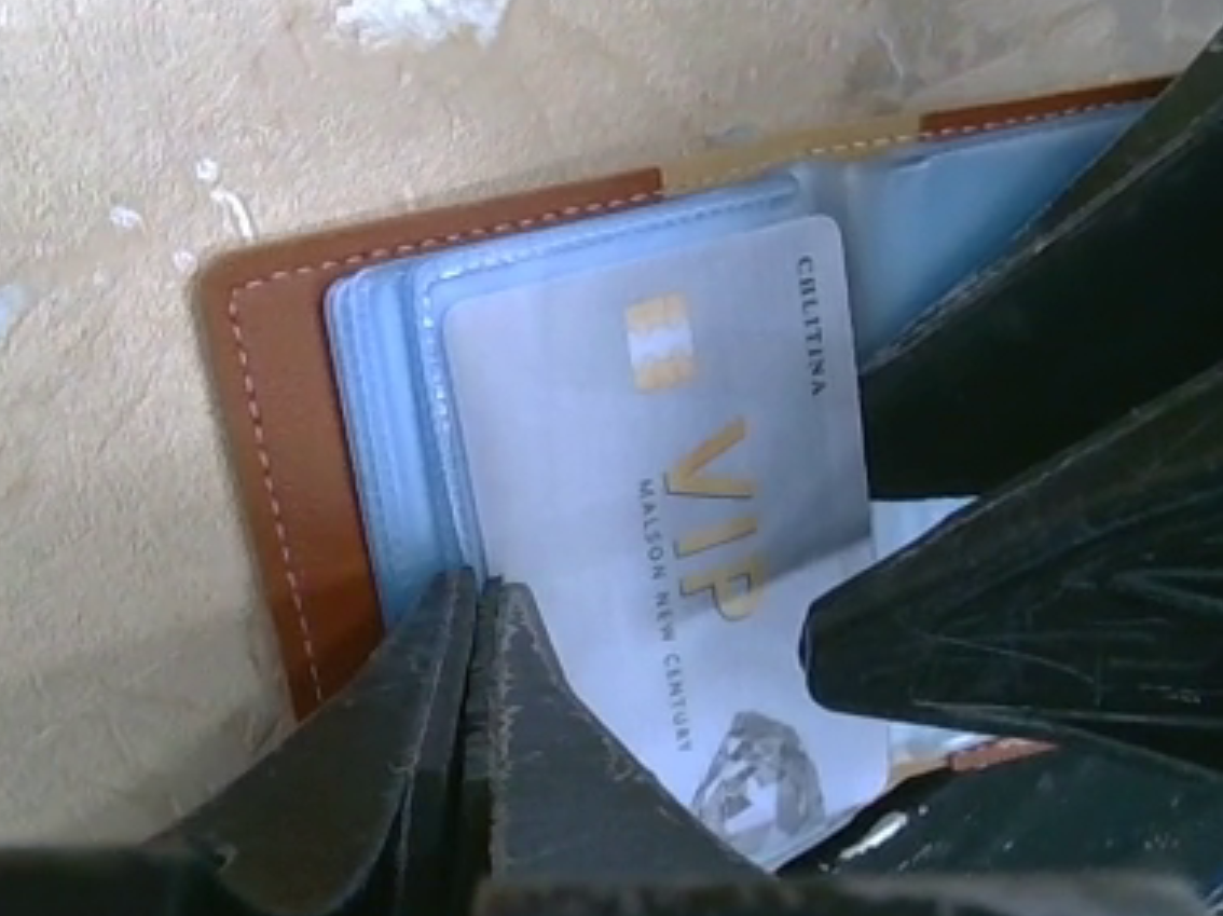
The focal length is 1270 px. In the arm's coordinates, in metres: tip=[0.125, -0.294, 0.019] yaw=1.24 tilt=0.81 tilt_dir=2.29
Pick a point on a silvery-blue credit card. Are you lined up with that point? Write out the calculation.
Silvery-blue credit card: at (671, 470)
Going straight down, the gripper lands at: (444, 586)
Error right in the picture ≈ 0.025 m
Error up in the picture ≈ 0.015 m
Picture right, in the arm's axes = (cos(yaw), sin(yaw)) = (cos(1.24), sin(1.24)) = (0.325, 0.946)
Picture up, in the arm's axes = (-sin(yaw), cos(yaw)) = (-0.946, 0.325)
Move = error right × picture right + error up × picture up = 0.025 × (0.325, 0.946) + 0.015 × (-0.946, 0.325) = (-0.006, 0.029) m
New position = tip + move = (0.125, -0.294) + (-0.006, 0.029) = (0.119, -0.265) m
Length of the move = √((-0.006)² + 0.029²) = 0.030 m
Lined up (within 0.02 m)? 0.030 ≥ 0.02, so no
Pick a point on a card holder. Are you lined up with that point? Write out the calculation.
Card holder: at (283, 461)
Going straight down, the gripper lands at: (444, 586)
Error right in the picture ≈ -0.020 m
Error up in the picture ≈ 0.018 m
Picture right, in the arm's axes = (cos(yaw), sin(yaw)) = (cos(1.24), sin(1.24)) = (0.325, 0.946)
Picture up, in the arm's axes = (-sin(yaw), cos(yaw)) = (-0.946, 0.325)
Move = error right × picture right + error up × picture up = -0.020 × (0.325, 0.946) + 0.018 × (-0.946, 0.325) = (-0.024, -0.013) m
New position = tip + move = (0.125, -0.294) + (-0.024, -0.013) = (0.101, -0.307) m
Length of the move = √((-0.024)² + (-0.013)²) = 0.027 m
Lined up (within 0.02 m)? 0.027 ≥ 0.02, so no
